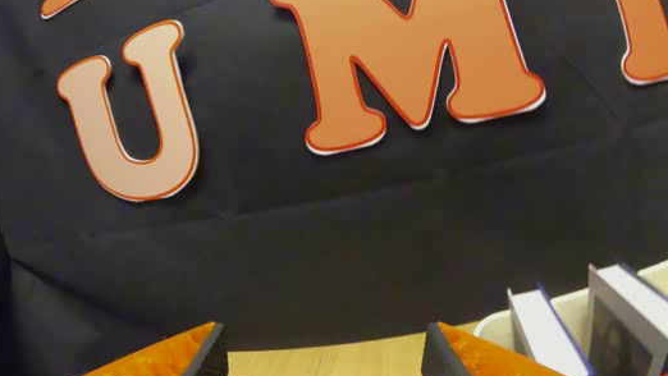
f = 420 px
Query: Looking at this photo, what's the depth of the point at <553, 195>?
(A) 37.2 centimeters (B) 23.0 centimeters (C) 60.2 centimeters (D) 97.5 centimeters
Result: (C) 60.2 centimeters
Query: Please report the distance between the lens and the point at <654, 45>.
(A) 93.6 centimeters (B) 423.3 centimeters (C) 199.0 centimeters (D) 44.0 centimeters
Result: (D) 44.0 centimeters
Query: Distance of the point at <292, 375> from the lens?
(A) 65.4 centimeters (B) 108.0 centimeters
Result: (A) 65.4 centimeters
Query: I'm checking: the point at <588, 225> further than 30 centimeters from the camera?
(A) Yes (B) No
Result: (A) Yes
